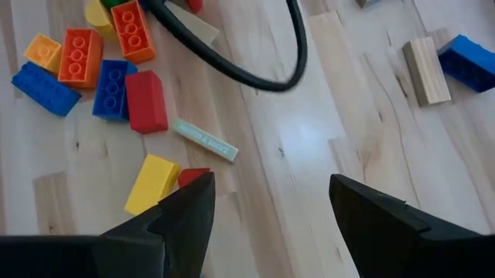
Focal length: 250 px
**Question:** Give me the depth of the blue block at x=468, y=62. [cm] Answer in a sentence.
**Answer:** The camera sees the blue block at x=468, y=62 at a depth of 25.6 cm.

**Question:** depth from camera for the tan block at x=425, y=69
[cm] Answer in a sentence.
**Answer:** From the lens, the tan block at x=425, y=69 is about 27.0 cm away.

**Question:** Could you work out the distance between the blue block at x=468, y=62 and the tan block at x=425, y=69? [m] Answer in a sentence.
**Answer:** The blue block at x=468, y=62 and the tan block at x=425, y=69 sit about 0.037 m from each other.

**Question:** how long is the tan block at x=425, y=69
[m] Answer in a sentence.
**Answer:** Measured along its longest side, the tan block at x=425, y=69 is about 0.076 m.

